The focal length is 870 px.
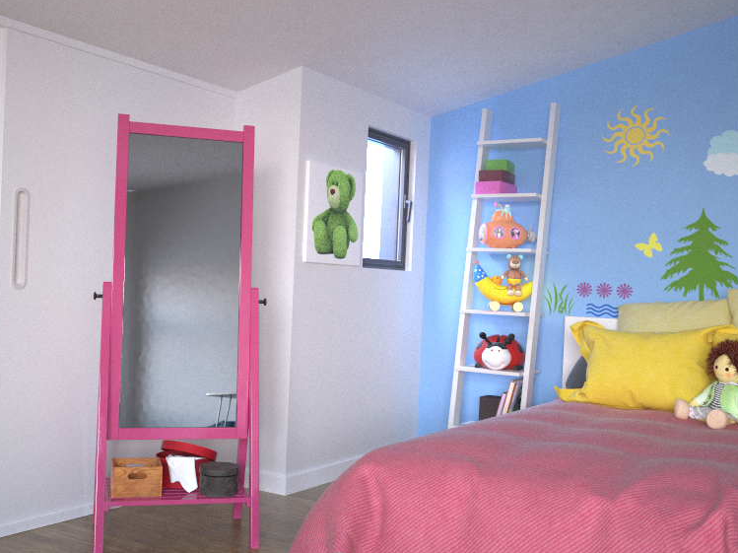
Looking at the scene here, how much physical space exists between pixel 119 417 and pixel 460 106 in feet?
8.46

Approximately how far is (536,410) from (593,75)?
184 cm

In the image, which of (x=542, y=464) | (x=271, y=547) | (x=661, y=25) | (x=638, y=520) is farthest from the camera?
(x=661, y=25)

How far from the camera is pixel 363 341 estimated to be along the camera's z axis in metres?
4.25

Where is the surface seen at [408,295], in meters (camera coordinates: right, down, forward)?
(0.21, 0.10, 4.63)

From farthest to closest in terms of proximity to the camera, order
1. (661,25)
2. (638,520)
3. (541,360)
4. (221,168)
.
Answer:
(541,360), (661,25), (221,168), (638,520)

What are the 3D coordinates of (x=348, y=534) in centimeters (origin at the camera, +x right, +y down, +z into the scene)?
(-6, 69, 230)

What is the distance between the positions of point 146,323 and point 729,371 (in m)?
2.10

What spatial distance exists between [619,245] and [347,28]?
1.73m

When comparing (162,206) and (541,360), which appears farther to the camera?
(541,360)

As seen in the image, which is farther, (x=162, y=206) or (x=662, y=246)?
(x=662, y=246)

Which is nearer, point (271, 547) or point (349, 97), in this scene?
point (271, 547)

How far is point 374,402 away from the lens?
436 cm

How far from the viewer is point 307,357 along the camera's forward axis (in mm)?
3849

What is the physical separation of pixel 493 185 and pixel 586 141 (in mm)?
504

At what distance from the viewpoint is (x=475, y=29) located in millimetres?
3664

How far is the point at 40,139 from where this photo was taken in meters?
3.04

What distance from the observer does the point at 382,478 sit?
244 centimetres

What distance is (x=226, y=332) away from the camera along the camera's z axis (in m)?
3.12

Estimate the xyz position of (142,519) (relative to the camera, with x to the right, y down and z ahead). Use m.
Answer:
(-0.85, 0.91, 3.23)

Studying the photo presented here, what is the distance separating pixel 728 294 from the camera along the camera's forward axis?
3.79 meters

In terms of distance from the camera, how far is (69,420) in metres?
3.18

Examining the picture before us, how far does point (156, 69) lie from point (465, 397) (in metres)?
2.31
